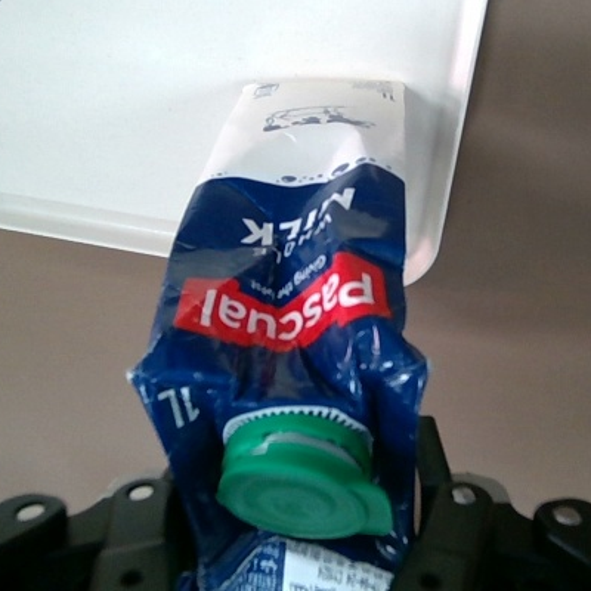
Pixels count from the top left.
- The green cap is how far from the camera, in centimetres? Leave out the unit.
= 10
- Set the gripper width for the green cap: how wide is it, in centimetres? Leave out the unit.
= 3
